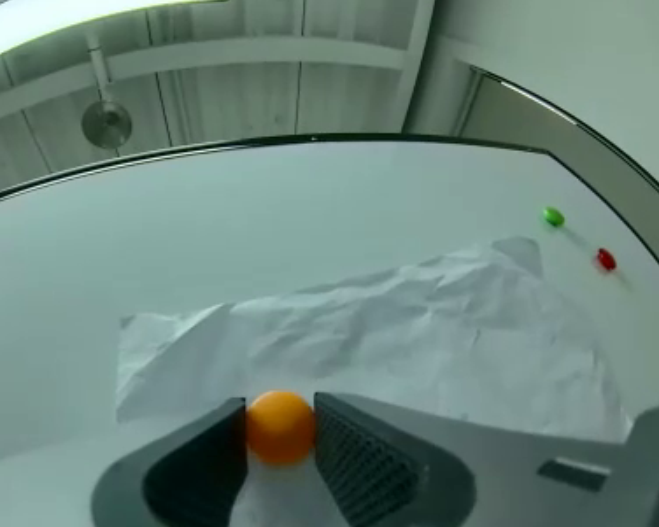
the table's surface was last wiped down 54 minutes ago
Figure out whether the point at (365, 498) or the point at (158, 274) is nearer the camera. the point at (365, 498)
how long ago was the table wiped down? the table was last wiped down 54 minutes ago.
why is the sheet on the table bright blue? it's not blue, it's white
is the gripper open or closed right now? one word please closed
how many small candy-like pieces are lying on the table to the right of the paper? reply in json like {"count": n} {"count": 2}
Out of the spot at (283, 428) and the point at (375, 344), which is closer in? the spot at (283, 428)
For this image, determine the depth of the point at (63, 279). about 4.8 inches
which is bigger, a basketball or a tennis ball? a basketball is bigger than a tennis ball.
